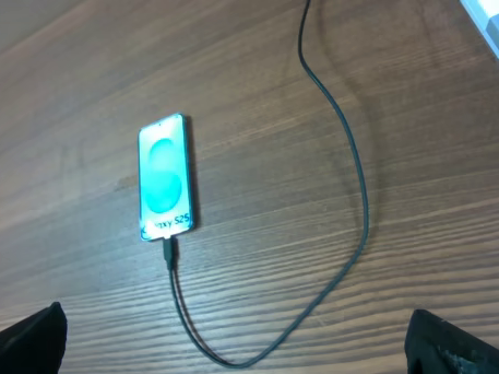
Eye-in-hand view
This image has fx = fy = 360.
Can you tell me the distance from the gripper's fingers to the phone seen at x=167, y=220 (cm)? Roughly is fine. 30
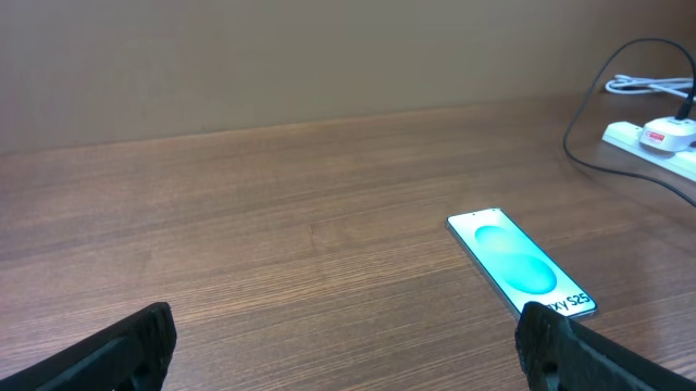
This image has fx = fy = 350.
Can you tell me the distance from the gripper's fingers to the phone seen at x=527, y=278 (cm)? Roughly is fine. 28
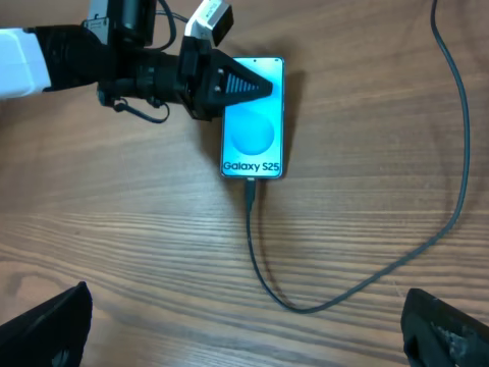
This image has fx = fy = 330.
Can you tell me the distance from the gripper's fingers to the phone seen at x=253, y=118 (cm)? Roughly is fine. 31
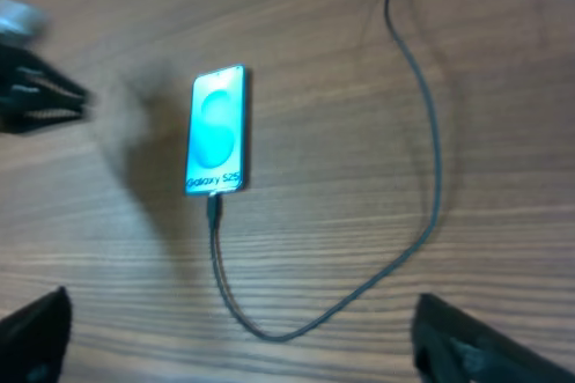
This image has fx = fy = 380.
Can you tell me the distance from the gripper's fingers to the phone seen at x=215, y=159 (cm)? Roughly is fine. 31
